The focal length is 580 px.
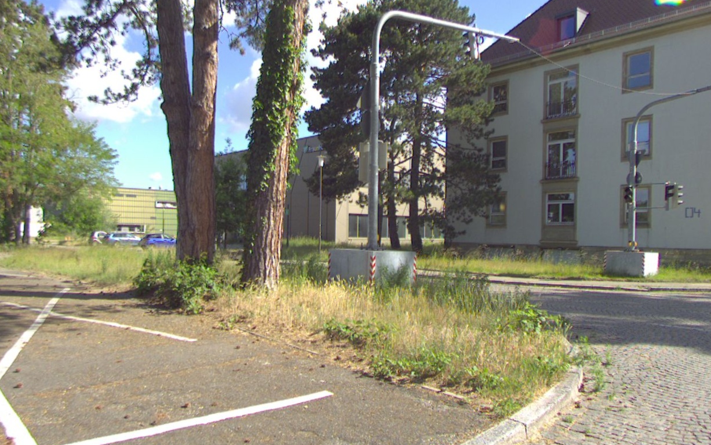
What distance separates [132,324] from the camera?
777 cm

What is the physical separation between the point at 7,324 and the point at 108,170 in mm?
29617

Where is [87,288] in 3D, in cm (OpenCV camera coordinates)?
(-571, 135, 1173)

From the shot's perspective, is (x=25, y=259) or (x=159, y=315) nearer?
(x=159, y=315)

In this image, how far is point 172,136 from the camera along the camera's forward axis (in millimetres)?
10444

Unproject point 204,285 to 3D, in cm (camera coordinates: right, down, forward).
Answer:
(-261, 105, 970)

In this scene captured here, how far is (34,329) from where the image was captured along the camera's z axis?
713 centimetres

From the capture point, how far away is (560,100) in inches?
1393

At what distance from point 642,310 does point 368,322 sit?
7388 mm

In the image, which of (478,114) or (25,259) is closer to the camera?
(25,259)

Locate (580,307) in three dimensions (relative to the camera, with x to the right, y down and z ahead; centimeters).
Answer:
(477, 174, 1284)

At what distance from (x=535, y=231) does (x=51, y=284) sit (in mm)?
29810

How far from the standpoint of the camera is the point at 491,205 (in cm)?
3869

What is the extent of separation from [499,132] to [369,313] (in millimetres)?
31861

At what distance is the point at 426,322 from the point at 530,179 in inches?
1178

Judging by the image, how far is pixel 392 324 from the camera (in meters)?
7.95

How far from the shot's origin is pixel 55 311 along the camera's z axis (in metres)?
8.52

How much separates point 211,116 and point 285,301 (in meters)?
3.49

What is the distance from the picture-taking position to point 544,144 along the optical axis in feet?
118

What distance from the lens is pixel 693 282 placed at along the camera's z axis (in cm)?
2110

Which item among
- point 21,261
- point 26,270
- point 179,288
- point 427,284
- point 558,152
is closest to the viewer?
point 179,288

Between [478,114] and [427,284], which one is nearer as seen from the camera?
[427,284]

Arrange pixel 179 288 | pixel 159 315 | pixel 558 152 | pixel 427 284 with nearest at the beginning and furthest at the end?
pixel 159 315 → pixel 179 288 → pixel 427 284 → pixel 558 152
